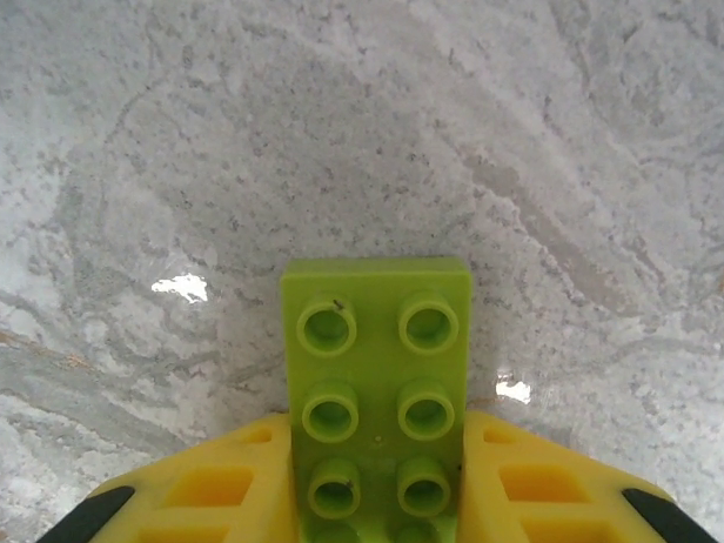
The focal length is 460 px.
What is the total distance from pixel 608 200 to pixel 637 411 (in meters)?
0.047

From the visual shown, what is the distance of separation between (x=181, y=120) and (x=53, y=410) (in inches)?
2.44

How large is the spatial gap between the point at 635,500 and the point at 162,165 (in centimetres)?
8.6

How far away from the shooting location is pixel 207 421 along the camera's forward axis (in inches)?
3.64

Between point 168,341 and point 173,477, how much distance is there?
0.093 ft

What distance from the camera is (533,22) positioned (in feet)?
0.246

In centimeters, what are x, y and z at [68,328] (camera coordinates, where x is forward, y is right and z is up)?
(8.5, -5.4, -1.1)

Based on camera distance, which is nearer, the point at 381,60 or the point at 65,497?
the point at 381,60

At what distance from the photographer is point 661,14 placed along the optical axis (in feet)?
0.248

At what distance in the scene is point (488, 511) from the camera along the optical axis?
5.7cm

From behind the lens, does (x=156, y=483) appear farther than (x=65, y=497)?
No

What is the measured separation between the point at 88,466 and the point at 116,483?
0.037m

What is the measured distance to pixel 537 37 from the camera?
0.248ft

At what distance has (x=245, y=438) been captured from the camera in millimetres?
78

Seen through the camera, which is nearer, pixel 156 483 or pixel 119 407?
pixel 156 483

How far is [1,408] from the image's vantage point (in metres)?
0.089

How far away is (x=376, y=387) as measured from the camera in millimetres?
79

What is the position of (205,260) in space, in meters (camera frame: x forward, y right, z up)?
(0.083, -0.028, 0.002)

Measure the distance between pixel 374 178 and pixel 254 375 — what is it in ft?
0.145

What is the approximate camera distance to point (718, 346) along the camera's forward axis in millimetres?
94

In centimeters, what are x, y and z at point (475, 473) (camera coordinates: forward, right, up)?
(6.6, 1.6, -2.9)
